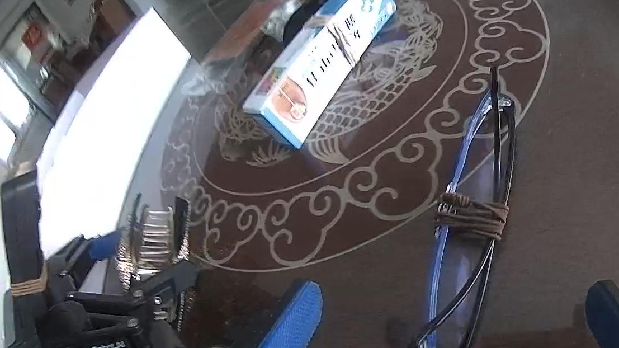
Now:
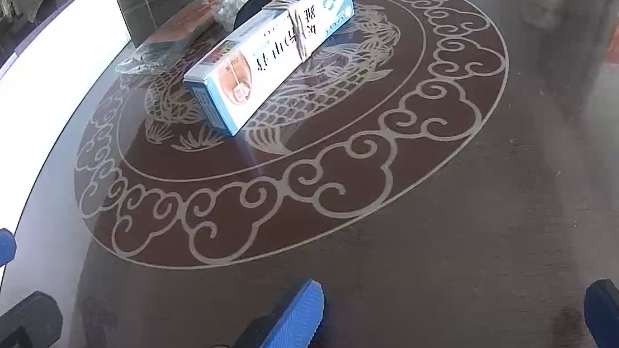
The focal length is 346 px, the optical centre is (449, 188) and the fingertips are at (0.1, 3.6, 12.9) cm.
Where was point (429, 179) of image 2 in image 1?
[471, 177]
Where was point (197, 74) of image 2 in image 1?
[252, 105]
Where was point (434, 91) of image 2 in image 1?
[476, 85]
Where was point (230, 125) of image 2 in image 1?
[293, 140]
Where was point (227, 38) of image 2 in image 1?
[276, 63]
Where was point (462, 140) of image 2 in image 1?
[502, 135]
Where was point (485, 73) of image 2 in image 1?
[525, 59]
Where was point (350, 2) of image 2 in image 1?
out of view
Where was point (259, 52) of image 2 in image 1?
[307, 72]
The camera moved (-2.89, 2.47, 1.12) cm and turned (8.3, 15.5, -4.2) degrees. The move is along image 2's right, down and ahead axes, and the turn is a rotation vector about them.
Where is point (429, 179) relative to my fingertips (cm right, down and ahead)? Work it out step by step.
In image 1: (471, 177)
Lens distortion: small
With the camera's turn undone = (471, 177) rotated by (-8.3, -15.5, 4.2) degrees = (375, 226)
Shift in x = 375 − 429 = -54 px
Pixels from centre = 375 − 449 = -74 px
Depth = (focal length × move right − pixels from centre × move ahead) ÷ shift = (346 × (-2.89) − (-74) × 1.12) ÷ (-54) = (-999.94 − (-82.88)) ÷ (-54) = -917.06 ÷ (-54) = 17.0 cm
Right of the camera = (x − centre x) × depth ÷ focal length = (429 − 449) × 17.0 ÷ 346 = -1.0 cm
Down from the camera = (y − centre y) × depth ÷ focal length = (179 − 188) × 17.0 ÷ 346 = -0.4 cm
From the fingertips = (right, down, depth) − fingertips = (-1.0, -0.4, 17.0) − (0.1, 3.6, 12.9) = (-1.1, -4.0, 4.1) cm
Is that point where the fingertips would close? no
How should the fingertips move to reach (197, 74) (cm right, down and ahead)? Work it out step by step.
In image 1: (252, 105)
Lens distortion: too large to triangulate
Estimated depth ≈ 14.7 cm
Right of the camera ≈ -14.1 cm
Down from the camera ≈ -6.4 cm
From the fingertips = (right, down, depth) − fingertips = (-14.1, -6.4, 14.7) − (0.1, 3.6, 12.9) = (-14.2, -10.0, 1.8) cm
Is that point where the fingertips would close? no
